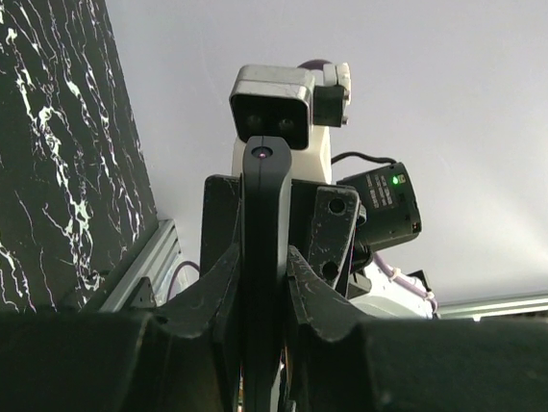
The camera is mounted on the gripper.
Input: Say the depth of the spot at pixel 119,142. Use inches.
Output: 22.3in
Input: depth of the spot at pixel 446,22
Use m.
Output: 0.658m
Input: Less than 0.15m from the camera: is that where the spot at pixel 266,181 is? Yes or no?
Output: yes
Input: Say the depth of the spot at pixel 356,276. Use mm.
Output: 345mm
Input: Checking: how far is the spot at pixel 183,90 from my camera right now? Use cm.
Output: 69.1cm
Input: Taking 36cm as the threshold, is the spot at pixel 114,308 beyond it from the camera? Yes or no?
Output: yes
